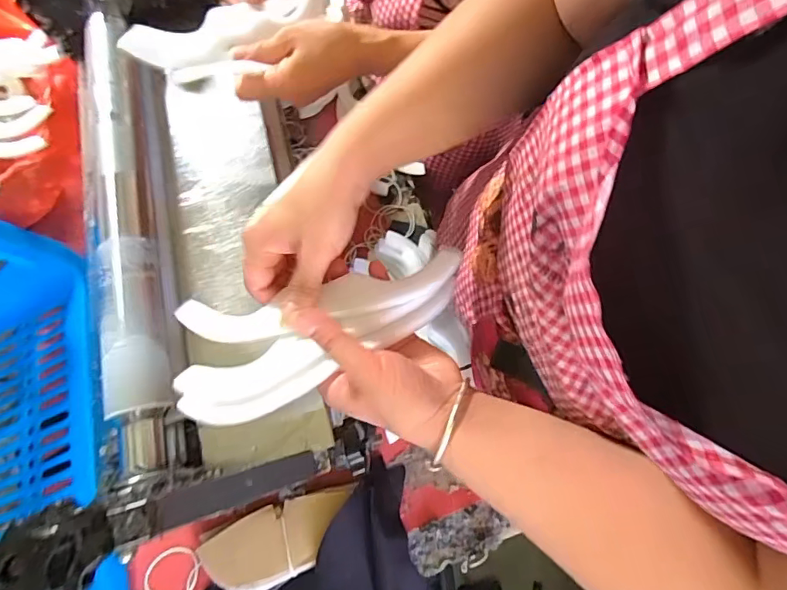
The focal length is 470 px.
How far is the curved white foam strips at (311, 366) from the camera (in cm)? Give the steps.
Edge pixels: (177, 318), (461, 261)
Actual span ≈ 21.3 cm
Span in pixels = √((461 − 177)² + (318 − 261)²) = 290 px
Depth = focal length × actual span ÷ span in pixels = 470 × 21.3 ÷ 290 = 34.5 cm
